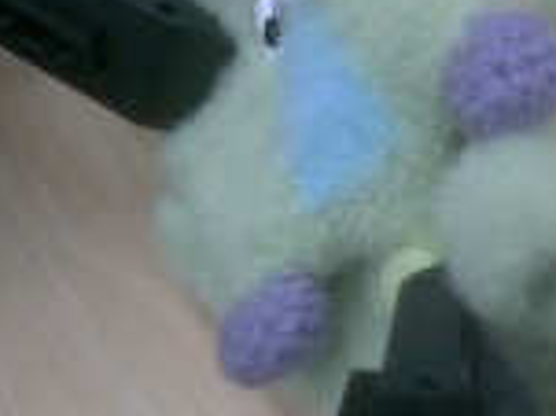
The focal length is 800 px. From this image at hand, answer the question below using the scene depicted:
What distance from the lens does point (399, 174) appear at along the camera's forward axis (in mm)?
86

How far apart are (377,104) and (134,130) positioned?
0.404 feet

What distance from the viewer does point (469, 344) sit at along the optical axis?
0.269 feet

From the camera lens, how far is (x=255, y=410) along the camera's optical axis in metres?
0.153

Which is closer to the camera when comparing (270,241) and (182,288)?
(270,241)

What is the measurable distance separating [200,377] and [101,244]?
4.5cm

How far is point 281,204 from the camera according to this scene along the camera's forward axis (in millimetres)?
92

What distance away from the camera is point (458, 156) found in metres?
0.085

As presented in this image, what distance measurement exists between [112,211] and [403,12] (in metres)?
0.121

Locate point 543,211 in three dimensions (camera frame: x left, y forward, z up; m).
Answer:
(-0.026, 0.075, 0.000)

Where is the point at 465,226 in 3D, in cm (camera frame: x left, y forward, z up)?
(-1.9, 8.0, -0.2)

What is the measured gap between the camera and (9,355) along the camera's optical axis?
0.629ft

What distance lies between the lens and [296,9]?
3.87 inches

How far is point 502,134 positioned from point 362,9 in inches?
0.85

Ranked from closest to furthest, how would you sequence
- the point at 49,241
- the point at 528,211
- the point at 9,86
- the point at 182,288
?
the point at 528,211 < the point at 182,288 < the point at 49,241 < the point at 9,86

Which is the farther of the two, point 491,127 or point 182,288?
point 182,288

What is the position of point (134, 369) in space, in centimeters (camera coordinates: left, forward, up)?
(2.8, 17.3, -3.3)

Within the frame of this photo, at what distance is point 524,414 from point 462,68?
38mm

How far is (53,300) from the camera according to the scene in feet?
0.630

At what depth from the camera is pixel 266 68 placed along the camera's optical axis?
0.340 ft

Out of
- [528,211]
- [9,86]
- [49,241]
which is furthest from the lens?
[9,86]

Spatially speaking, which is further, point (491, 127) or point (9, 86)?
point (9, 86)
